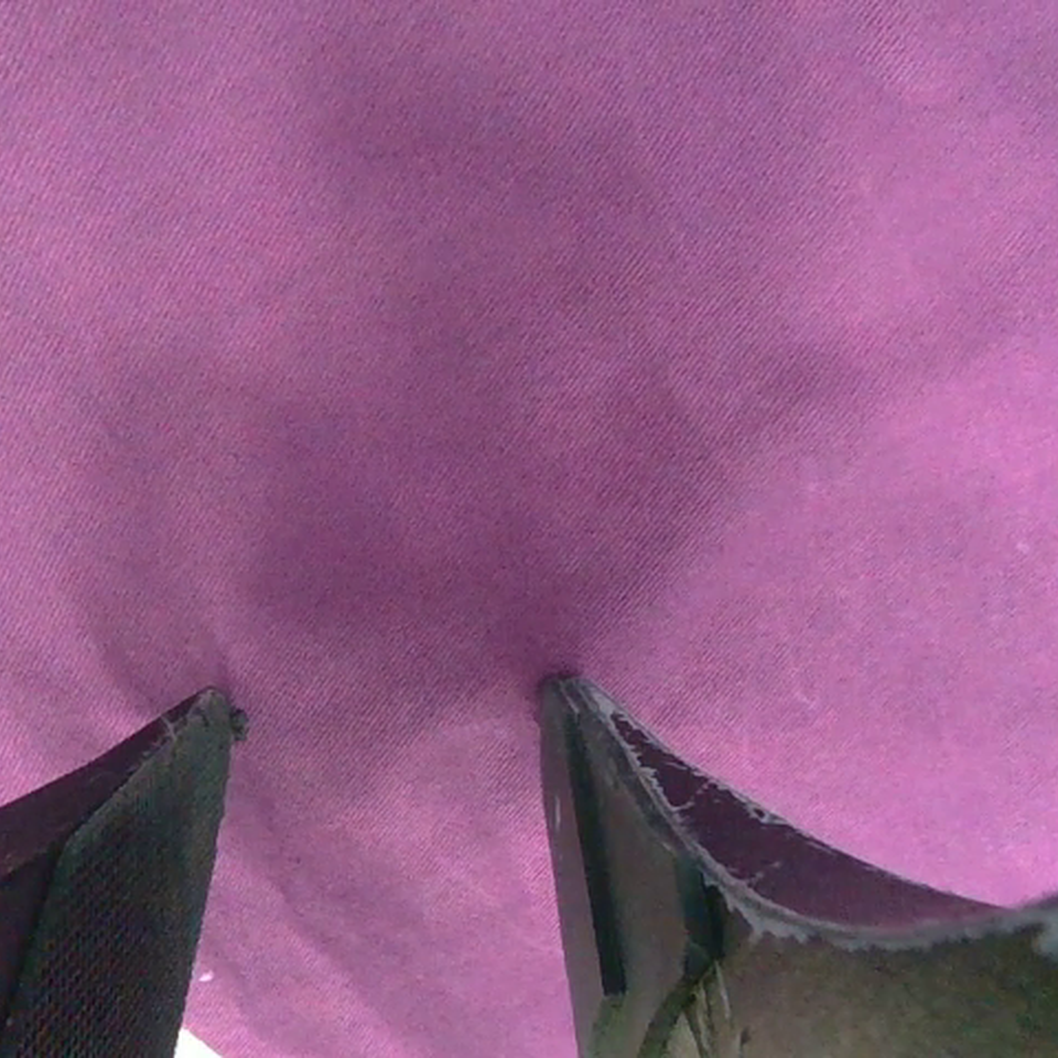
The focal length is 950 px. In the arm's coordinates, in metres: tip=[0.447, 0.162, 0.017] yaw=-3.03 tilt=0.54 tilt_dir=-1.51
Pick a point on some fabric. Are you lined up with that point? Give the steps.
Fabric: at (353, 362)
Going straight down, the gripper lands at: (398, 673)
Offset right in the image: about -0.006 m
Offset up in the image: about 0.051 m
Image right, in the arm's axes = (cos(yaw), sin(yaw)) = (cos(-3.03), sin(-3.03)) = (-0.994, -0.111)
Image up, in the arm's axes = (-sin(yaw), cos(yaw)) = (0.111, -0.994)
Move = offset right * image right + offset up * image up = -0.006 * (-0.994, -0.111) + 0.051 * (0.111, -0.994) = (0.012, -0.050) m
Goal = tip + move = (0.447, 0.162) + (0.012, -0.050) = (0.459, 0.112) m
Length of the move = sqrt(0.012^2 + (-0.050)^2) = 0.051 m
Lined up (within 0.02 m)? 0.051 >= 0.02, so no
